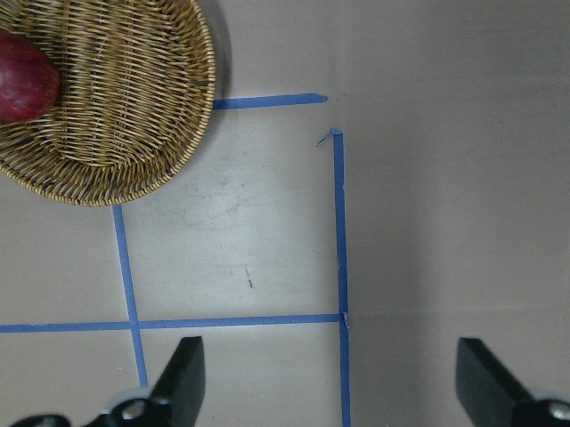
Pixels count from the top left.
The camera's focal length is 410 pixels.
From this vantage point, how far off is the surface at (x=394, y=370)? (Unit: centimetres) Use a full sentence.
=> The surface at (x=394, y=370) has a depth from the camera of 46.4 centimetres.
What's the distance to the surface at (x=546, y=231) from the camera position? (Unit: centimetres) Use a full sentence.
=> The surface at (x=546, y=231) sits 42.3 centimetres from the camera.
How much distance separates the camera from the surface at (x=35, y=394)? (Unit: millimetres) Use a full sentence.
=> The depth of the surface at (x=35, y=394) is 487 millimetres.
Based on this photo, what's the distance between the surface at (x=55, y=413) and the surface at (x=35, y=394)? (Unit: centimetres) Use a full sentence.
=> The 3D distance between the surface at (x=55, y=413) and the surface at (x=35, y=394) comes to 3.3 centimetres.
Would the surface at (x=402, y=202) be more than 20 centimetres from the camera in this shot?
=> yes
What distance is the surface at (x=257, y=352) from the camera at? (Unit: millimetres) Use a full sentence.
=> The camera sees the surface at (x=257, y=352) at a depth of 465 millimetres.
